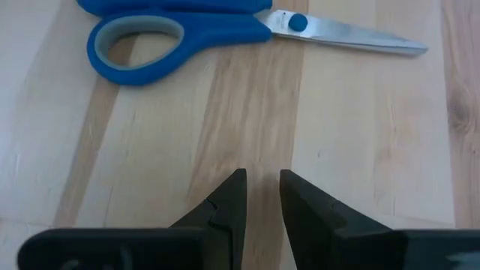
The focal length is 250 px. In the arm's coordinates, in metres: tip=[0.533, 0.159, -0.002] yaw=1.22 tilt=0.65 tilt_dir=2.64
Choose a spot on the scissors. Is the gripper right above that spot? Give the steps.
Scissors: at (208, 23)
Spot straight below the gripper: (261, 179)
Offset right in the picture ~ -0.028 m
Offset up in the picture ~ 0.078 m
Picture right, in the arm's axes = (cos(yaw), sin(yaw)) = (cos(1.22), sin(1.22)) = (0.344, 0.939)
Picture up, in the arm's axes = (-sin(yaw), cos(yaw)) = (-0.939, 0.344)
Move = offset right * picture right + offset up * picture up = -0.028 * (0.344, 0.939) + 0.078 * (-0.939, 0.344) = (-0.083, 0.001) m
Goal = tip + move = (0.533, 0.159) + (-0.083, 0.001) = (0.450, 0.160) m
Length of the move = sqrt((-0.083)**2 + 0.001**2) = 0.083 m
Lined up (within 0.02 m)? 0.083 >= 0.02, so no
